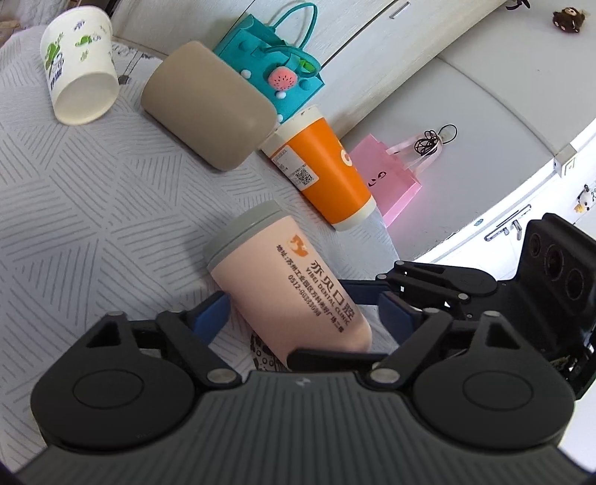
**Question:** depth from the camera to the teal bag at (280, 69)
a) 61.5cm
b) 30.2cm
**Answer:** a) 61.5cm

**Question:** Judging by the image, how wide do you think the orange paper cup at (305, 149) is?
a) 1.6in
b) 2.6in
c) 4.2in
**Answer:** b) 2.6in

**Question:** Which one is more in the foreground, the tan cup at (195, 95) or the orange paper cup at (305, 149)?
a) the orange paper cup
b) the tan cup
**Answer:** b) the tan cup

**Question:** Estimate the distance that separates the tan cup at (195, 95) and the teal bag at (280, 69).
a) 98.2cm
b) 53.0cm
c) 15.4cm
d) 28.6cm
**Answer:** b) 53.0cm

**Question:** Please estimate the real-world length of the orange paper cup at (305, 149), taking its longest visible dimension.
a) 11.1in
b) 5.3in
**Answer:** b) 5.3in

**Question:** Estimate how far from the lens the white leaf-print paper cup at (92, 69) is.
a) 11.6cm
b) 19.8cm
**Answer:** a) 11.6cm

